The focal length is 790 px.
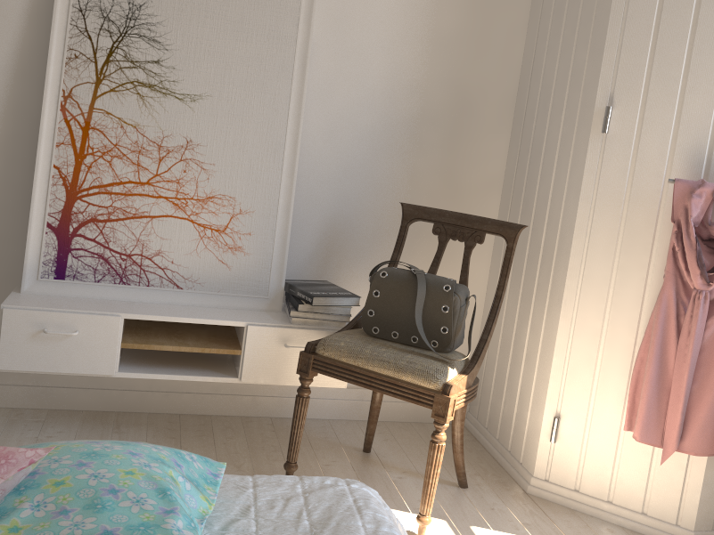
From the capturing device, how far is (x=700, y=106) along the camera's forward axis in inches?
90.7

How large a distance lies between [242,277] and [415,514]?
987 mm

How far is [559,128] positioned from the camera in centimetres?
268

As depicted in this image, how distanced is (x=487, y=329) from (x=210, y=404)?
112cm

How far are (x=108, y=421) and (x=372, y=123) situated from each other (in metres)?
1.42

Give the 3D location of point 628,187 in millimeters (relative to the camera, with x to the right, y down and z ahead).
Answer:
(859, -253, 2439)

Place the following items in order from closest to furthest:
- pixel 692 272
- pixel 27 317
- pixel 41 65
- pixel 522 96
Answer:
pixel 692 272 → pixel 27 317 → pixel 41 65 → pixel 522 96

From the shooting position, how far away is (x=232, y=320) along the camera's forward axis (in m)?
2.63

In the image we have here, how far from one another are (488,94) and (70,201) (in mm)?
1571

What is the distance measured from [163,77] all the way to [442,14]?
1056 millimetres

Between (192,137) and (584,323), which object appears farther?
(192,137)

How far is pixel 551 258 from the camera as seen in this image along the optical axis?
8.76ft

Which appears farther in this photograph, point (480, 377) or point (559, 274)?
point (480, 377)

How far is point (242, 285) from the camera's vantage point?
279 centimetres

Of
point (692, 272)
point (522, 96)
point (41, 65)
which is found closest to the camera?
point (692, 272)

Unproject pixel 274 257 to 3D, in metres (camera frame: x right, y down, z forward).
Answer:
(-0.29, -0.04, 2.81)

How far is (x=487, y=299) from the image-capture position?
3157mm

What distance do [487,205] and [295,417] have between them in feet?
3.86

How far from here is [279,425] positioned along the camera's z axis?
9.77 ft

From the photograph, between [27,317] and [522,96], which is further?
[522,96]

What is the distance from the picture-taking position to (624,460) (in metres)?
2.51

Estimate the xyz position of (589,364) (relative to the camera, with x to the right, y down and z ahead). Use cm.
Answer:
(75, 31, 254)

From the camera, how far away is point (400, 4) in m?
2.87
